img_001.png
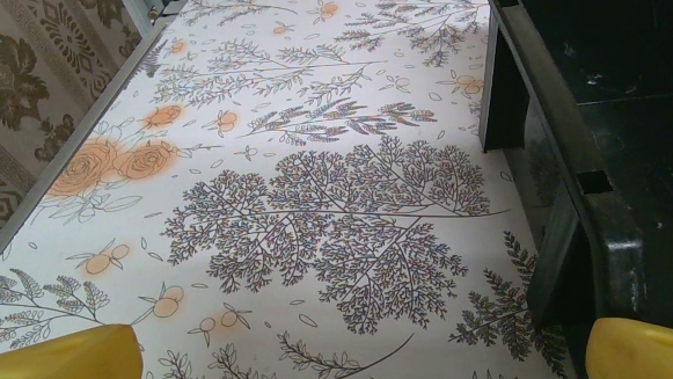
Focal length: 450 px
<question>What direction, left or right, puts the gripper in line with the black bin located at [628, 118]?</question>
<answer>right</answer>
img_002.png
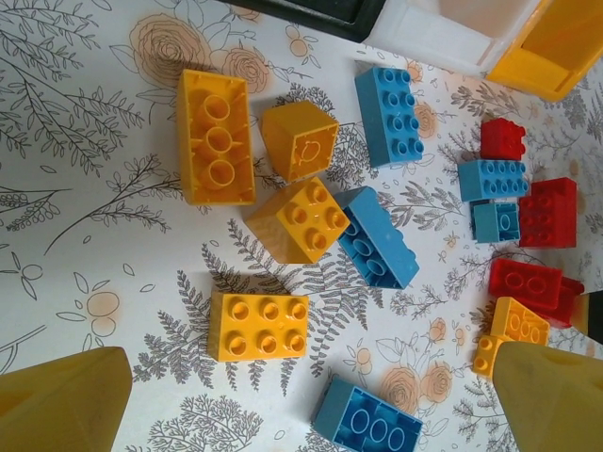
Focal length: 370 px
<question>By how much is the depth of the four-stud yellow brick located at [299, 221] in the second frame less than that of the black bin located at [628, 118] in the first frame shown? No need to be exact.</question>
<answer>5 centimetres</answer>
